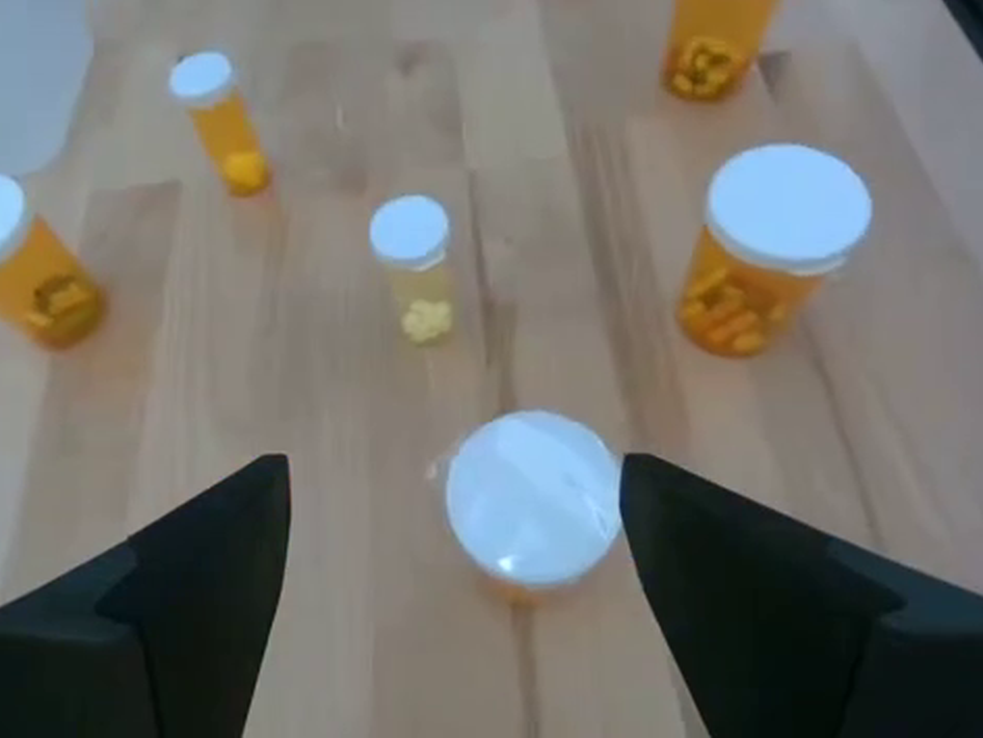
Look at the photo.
Prompt: For a person facing the camera, which one is on their left, the white-capped amber bottle at (408, 225) or the slimmer orange bottle at (200, 84)?
Response: The white-capped amber bottle.

Prompt: If image x increased to the left instead, would the x of the white-capped amber bottle at (408, 225) minus the x of the slimmer orange bottle at (200, 84) be negative or positive?
Response: Negative.

